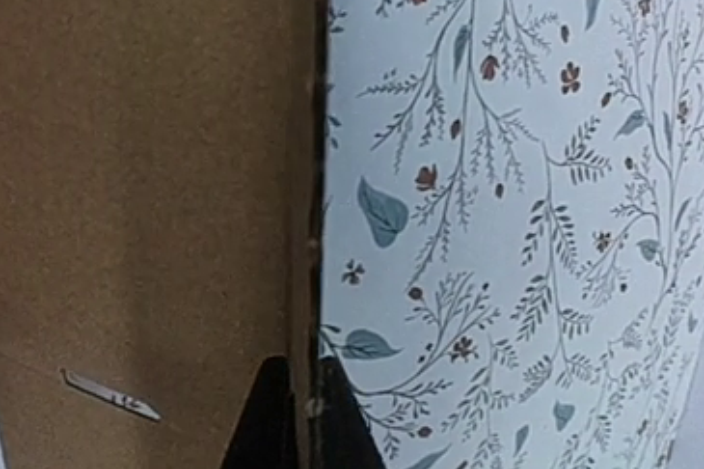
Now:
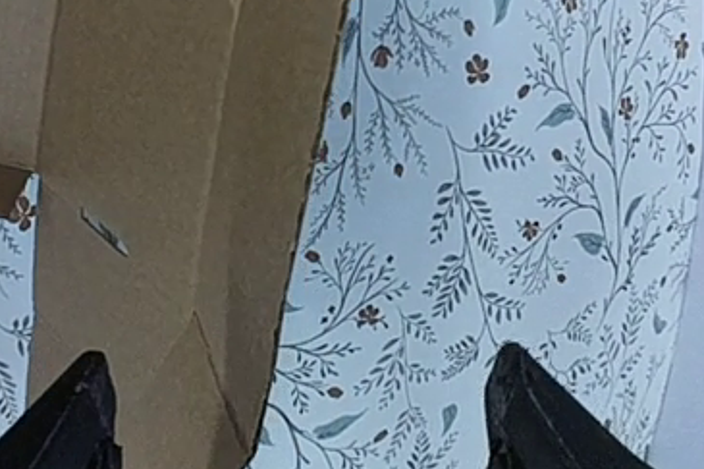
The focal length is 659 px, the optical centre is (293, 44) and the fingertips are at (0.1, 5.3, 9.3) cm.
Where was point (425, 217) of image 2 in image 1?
[519, 238]
